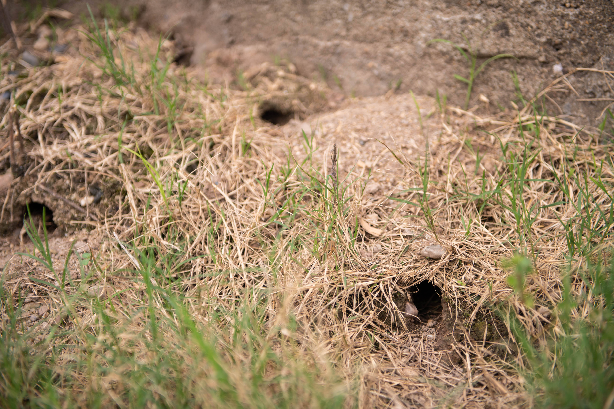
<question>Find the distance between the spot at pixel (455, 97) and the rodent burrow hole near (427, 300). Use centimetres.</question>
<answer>Somewhere around 33.2 cm.</answer>
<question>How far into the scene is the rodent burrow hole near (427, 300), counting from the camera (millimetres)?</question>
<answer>Around 562 mm.</answer>
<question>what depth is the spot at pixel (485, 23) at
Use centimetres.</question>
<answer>The spot at pixel (485, 23) sits about 64.3 cm away.</answer>
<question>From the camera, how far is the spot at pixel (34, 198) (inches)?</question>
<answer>Depth: 24.3 in.</answer>
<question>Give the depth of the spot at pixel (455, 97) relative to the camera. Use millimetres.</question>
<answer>Maybe 694 mm.</answer>
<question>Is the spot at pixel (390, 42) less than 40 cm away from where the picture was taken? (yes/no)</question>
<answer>No</answer>
